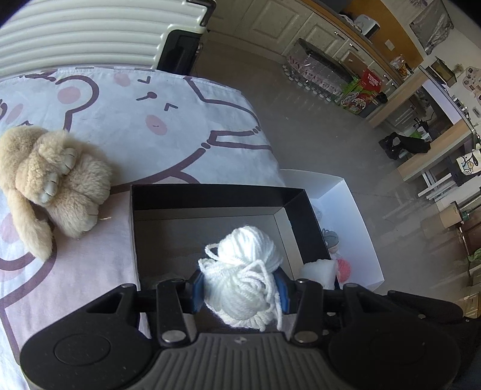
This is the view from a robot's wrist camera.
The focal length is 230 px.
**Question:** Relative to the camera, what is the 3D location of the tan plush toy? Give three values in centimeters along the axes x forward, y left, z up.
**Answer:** [16.3, 15.5, 2.3]

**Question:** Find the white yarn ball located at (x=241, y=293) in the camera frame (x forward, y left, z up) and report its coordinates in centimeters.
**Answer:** [12.0, -0.1, -4.1]

